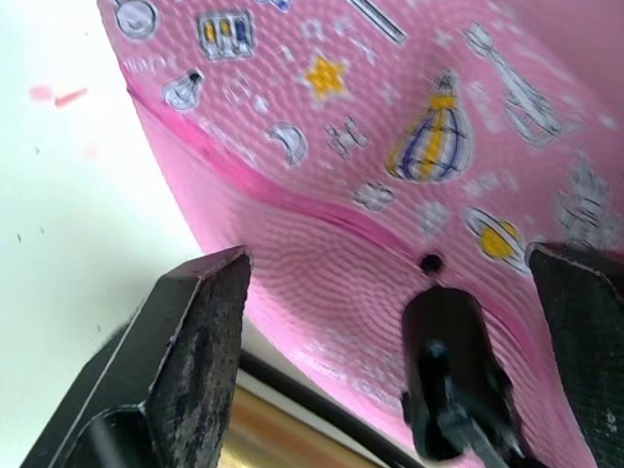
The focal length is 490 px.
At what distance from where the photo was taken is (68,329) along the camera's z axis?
19.2 centimetres

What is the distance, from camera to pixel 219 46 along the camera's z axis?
0.310 feet

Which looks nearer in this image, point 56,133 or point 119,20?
point 119,20

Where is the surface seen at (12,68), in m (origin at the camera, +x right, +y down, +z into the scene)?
(-0.111, -0.062, 0.186)

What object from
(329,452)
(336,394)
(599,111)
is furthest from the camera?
(329,452)

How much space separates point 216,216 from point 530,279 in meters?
0.07

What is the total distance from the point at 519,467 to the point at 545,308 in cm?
3.2

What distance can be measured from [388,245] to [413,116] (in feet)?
0.10

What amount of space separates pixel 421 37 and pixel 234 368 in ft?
0.25

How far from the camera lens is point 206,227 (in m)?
0.11

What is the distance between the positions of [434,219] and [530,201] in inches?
0.84

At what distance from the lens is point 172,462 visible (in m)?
0.07

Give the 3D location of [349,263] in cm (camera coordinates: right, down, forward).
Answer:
(0.9, 0.7, 11.1)

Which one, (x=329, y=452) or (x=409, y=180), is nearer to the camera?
(x=409, y=180)

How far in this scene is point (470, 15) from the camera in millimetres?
97

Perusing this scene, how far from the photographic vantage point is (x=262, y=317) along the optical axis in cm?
11.1

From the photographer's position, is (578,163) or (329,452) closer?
(578,163)

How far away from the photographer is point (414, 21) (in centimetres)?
9.6

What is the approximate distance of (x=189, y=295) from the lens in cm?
7.4

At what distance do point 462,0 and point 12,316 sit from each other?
0.631 ft

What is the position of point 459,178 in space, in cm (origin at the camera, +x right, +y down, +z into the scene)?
(3.3, -1.2, 10.7)

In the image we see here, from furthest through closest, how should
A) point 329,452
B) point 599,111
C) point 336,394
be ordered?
1. point 329,452
2. point 336,394
3. point 599,111

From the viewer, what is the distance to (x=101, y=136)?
0.18 m
